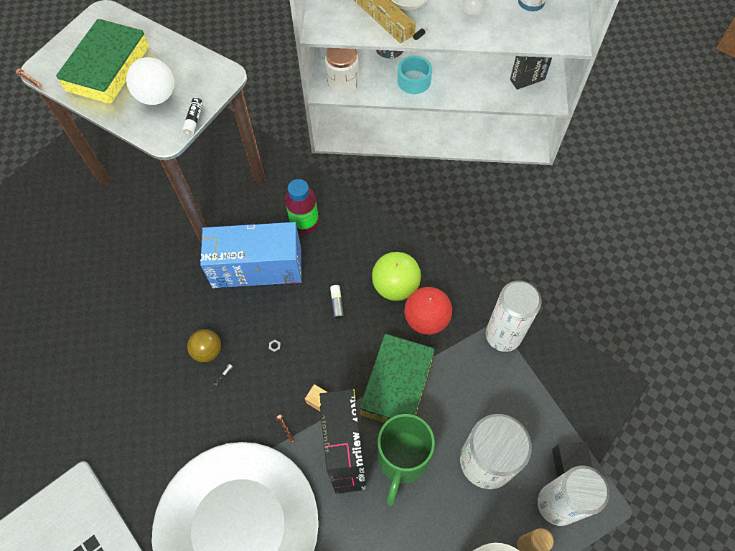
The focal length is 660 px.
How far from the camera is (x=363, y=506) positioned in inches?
33.92

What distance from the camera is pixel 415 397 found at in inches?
34.90

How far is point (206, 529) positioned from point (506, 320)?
471mm

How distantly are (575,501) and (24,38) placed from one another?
2258 millimetres

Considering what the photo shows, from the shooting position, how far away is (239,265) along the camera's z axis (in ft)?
3.089

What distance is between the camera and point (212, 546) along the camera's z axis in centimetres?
83.9

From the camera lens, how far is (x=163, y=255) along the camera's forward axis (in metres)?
1.030

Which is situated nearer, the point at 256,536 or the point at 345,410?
the point at 345,410

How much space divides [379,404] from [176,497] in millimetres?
289

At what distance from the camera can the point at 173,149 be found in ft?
2.667

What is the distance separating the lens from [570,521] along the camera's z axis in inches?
31.51

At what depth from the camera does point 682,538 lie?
1.488 meters

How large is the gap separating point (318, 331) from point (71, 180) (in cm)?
49.9

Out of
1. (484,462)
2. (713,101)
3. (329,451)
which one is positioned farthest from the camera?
(713,101)

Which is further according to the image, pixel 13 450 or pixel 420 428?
pixel 13 450

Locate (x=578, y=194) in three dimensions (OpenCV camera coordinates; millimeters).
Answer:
(607, -232, 1895)

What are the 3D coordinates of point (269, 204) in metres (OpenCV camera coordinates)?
(-0.159, -0.114, 1.068)

